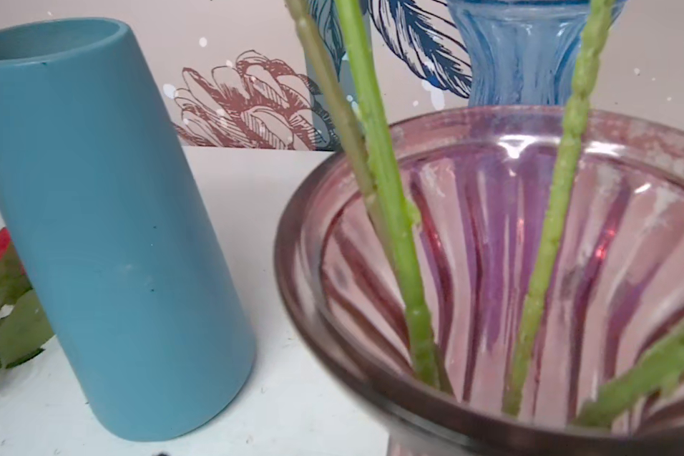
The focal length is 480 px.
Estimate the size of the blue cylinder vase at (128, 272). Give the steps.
Physical size ≈ 22.2 cm
Edge pixels: (27, 25), (193, 428)
Size in pixels = √((193 - 27)² + (428 - 25)²) = 436 px
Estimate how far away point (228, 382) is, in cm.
30.3
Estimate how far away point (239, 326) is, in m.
0.312
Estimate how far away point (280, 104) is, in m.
0.609
